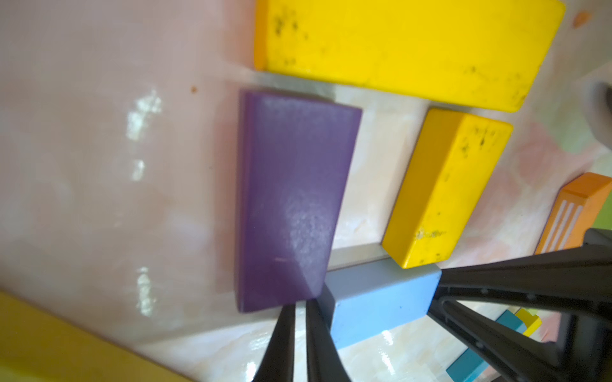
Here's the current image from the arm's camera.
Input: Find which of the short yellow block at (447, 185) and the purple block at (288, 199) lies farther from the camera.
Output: short yellow block
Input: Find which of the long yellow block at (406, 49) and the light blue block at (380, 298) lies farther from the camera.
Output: light blue block
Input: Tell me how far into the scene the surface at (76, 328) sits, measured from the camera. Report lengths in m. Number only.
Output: 0.063
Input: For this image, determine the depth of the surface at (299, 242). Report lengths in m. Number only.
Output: 0.062
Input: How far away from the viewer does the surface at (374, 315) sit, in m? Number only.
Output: 0.090
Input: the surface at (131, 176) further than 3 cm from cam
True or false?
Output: true
